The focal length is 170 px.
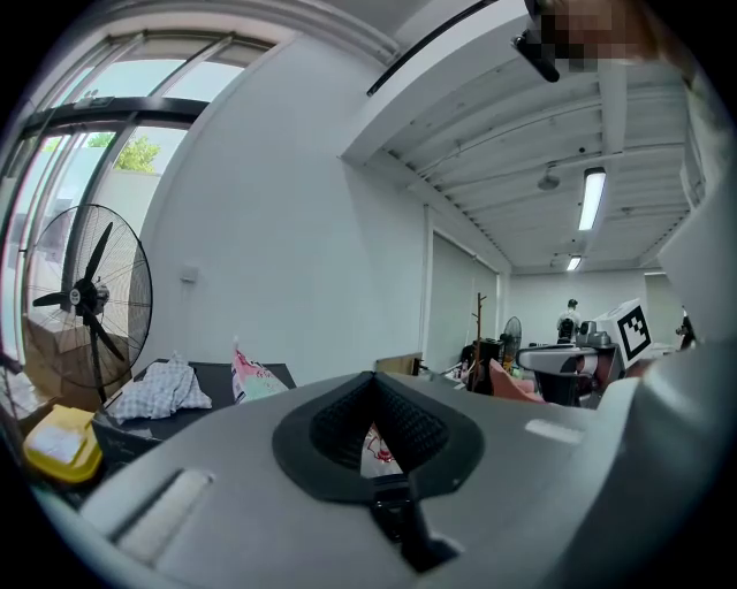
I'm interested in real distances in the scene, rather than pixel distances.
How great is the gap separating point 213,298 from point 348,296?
2.814 ft

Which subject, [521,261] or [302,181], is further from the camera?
[521,261]

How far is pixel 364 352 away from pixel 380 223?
1.094 m

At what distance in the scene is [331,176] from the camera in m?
1.173

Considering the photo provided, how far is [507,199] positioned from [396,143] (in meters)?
1.501

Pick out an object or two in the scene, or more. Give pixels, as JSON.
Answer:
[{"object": "lid", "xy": [218, 380]}]

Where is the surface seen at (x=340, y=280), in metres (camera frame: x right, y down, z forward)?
(-0.225, -0.073, 1.225)

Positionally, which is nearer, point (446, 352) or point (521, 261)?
point (446, 352)

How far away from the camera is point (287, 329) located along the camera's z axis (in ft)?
3.293

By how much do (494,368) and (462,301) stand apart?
1.326 metres

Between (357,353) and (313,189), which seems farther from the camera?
(357,353)

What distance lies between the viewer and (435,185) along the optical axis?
177.8 cm

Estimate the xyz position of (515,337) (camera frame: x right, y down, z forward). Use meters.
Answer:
(2.383, 0.790, 2.357)

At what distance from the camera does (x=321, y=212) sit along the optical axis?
3.741 feet

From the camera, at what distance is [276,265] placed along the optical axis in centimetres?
97.2

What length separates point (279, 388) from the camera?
1.377ft

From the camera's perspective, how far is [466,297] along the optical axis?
2.833 metres

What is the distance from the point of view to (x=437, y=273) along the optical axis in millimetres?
2237
